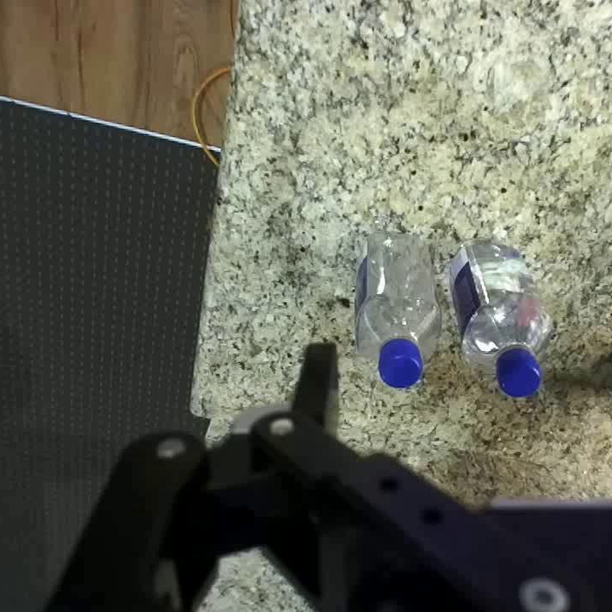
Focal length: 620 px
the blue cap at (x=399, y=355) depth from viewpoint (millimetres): 426
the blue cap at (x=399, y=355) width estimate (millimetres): 30
